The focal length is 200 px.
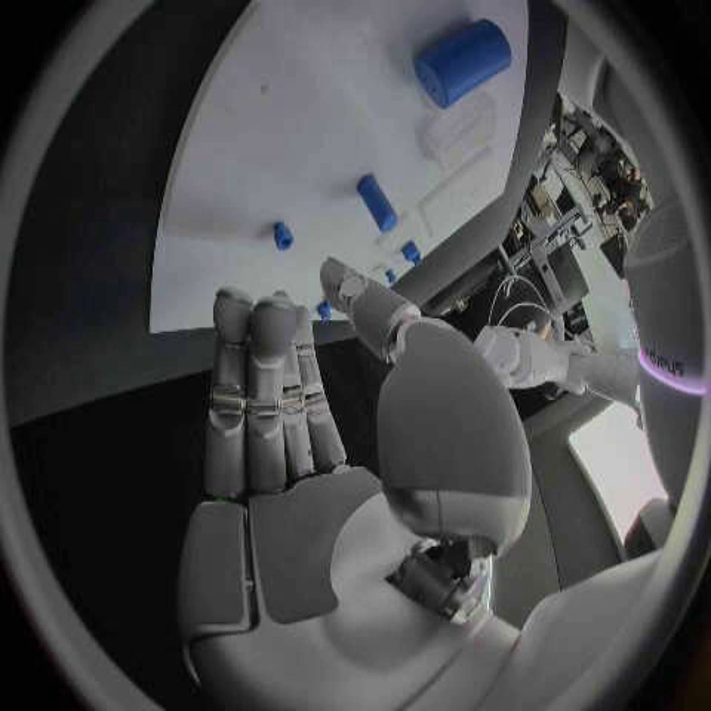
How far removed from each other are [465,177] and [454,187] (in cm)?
1.9

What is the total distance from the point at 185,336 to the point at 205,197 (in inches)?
7.06

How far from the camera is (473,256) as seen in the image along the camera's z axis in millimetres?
558

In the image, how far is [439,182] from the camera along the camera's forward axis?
0.188 metres

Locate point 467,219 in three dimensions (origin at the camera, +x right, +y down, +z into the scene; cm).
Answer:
(22.0, -20.2, 30.3)

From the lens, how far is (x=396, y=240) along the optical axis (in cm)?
25.7

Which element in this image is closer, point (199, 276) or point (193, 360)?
point (199, 276)

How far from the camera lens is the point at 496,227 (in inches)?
16.21

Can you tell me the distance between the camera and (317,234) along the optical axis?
0.179m

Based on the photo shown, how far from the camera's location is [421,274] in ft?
1.541

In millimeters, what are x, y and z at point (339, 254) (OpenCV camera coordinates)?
(-12, -97, 228)

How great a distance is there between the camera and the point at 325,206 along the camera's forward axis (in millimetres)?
153

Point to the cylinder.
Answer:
(461, 61)

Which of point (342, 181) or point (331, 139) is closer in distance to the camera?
point (331, 139)

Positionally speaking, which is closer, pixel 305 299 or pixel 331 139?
pixel 331 139

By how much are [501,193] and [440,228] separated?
154mm

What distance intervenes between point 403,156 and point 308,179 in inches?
3.46

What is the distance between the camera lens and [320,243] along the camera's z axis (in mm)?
193
